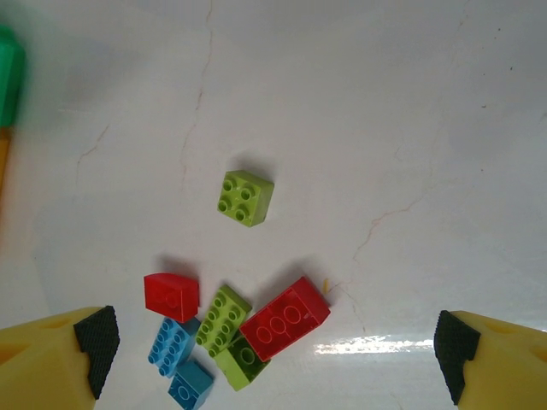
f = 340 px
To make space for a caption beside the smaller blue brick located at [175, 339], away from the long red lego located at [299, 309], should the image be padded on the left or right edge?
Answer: Left.
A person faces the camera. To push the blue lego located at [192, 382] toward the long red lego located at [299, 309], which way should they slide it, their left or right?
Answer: Left.
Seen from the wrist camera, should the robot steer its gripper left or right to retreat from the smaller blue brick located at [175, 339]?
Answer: Right.
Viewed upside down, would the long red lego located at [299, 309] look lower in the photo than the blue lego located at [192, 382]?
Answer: Yes.
